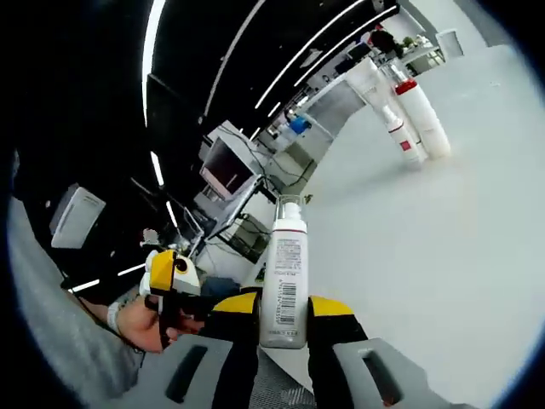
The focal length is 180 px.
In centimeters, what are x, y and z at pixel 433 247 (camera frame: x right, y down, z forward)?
(15.6, 3.5, 13.7)

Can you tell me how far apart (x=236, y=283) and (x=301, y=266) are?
1.700 m

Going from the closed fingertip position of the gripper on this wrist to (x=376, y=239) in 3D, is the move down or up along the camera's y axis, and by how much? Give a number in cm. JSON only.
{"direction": "up", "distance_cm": 2.2}

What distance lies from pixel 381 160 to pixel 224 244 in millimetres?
1592

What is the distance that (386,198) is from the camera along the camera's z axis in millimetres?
254

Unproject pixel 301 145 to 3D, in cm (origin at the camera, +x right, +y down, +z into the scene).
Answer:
(29.0, -116.4, 289.3)

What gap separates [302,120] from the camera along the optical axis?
267.3 cm

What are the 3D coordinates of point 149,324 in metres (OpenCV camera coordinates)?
(-0.170, 0.140, 0.147)

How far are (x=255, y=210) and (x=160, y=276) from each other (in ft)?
5.858

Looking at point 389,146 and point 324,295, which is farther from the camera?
point 389,146

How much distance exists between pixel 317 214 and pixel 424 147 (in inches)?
10.65

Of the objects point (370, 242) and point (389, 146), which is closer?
point (370, 242)

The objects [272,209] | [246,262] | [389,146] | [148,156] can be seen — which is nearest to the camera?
[389,146]

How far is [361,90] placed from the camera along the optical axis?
0.206 metres

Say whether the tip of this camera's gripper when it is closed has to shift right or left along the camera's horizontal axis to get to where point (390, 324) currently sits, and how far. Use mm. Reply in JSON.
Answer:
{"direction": "right", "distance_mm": 89}

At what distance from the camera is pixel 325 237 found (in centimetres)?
31.8

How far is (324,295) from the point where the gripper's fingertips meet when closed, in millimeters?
117

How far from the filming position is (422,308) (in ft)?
0.355

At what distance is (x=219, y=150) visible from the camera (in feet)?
2.262

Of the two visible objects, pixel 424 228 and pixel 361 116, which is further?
pixel 361 116

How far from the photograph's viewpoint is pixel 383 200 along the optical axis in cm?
25.6

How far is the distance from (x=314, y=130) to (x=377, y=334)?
2790 millimetres

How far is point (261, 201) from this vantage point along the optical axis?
6.639 ft

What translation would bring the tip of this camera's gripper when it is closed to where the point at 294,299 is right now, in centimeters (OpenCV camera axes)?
(-0.5, -0.7, -3.4)

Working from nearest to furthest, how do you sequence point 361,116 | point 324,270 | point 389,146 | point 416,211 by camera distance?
point 416,211
point 324,270
point 389,146
point 361,116

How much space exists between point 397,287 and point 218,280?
1575 mm

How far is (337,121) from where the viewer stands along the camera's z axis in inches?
42.79
